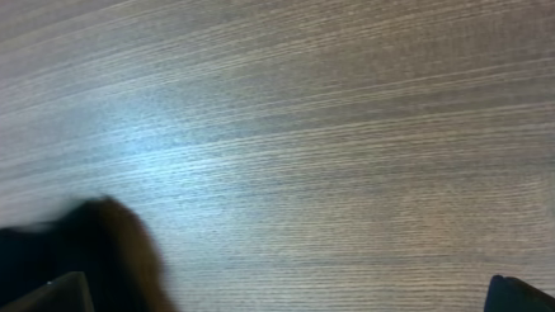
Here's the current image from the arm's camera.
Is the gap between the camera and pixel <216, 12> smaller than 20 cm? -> No
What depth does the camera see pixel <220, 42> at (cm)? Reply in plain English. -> Maybe 32.7 cm.
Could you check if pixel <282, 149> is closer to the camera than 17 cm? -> No
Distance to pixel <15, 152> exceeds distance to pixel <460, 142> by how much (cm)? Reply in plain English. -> My estimate is 14.4 cm.
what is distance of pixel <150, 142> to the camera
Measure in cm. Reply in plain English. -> Close to 35.1 cm.
